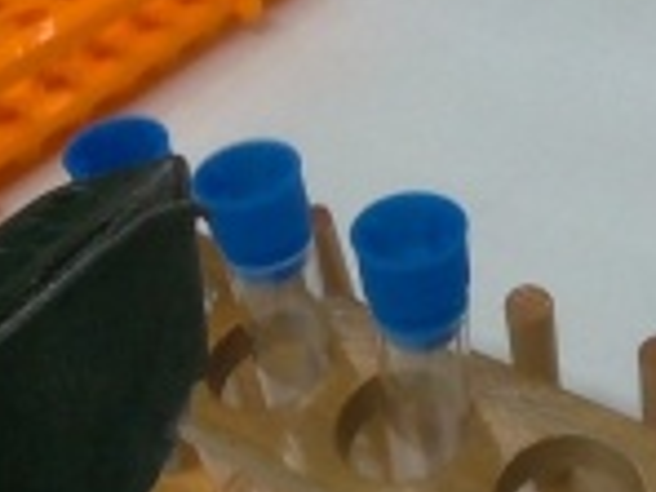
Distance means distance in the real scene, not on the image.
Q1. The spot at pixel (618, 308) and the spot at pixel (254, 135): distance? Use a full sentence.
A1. A straight line from the spot at pixel (618, 308) to the spot at pixel (254, 135) would be 6.4 in long.

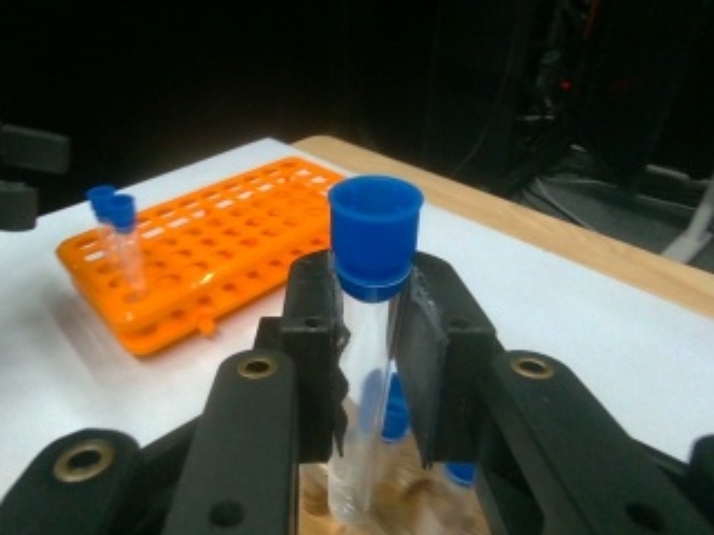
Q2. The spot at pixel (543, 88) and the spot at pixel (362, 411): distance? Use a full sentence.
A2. A straight line from the spot at pixel (543, 88) to the spot at pixel (362, 411) would be 81.8 in long.

